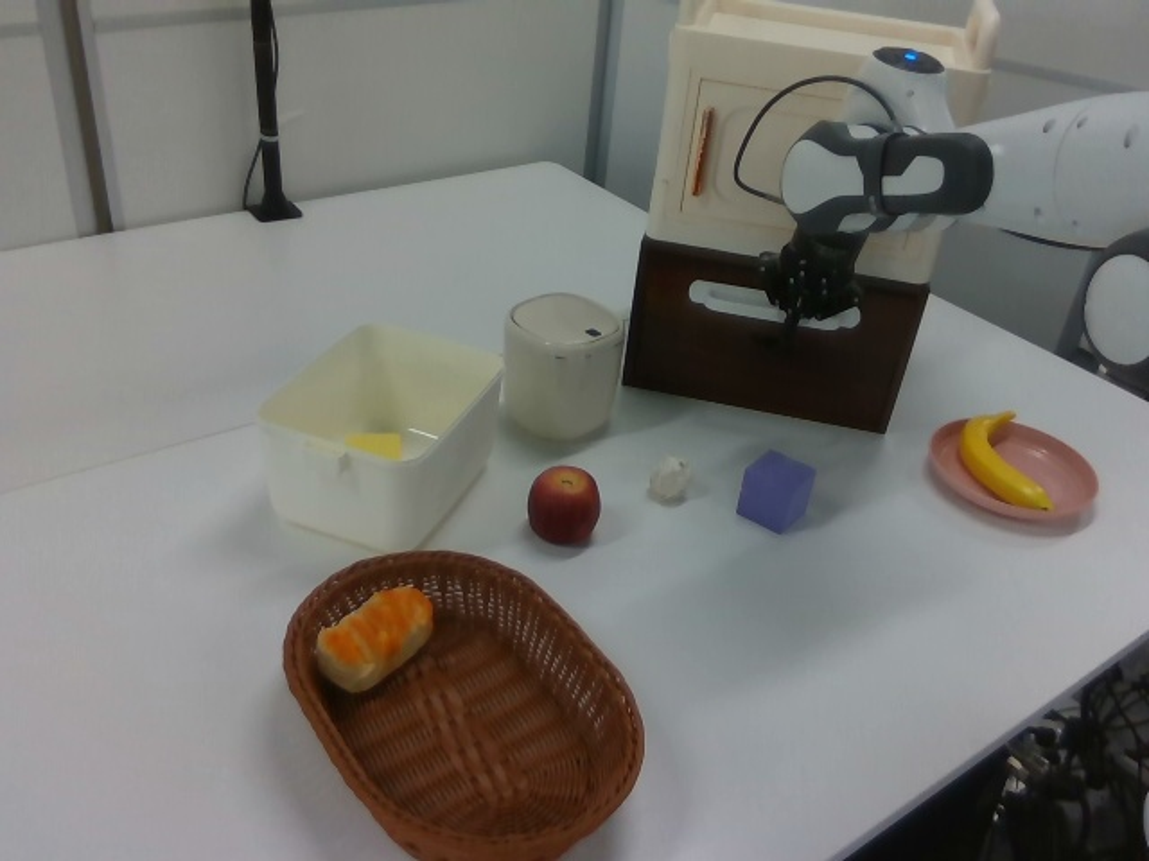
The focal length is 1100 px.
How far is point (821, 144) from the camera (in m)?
0.976
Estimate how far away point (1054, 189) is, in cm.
78.7
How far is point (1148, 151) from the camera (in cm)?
71.1
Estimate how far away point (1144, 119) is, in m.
0.723
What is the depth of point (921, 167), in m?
0.866
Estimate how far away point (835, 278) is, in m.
1.218
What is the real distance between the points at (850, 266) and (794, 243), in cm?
6.5
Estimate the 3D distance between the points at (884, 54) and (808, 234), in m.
0.202
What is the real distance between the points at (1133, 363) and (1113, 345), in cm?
1.6
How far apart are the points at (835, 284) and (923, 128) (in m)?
0.246
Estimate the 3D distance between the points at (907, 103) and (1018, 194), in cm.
24.6
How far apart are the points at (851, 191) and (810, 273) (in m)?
0.284
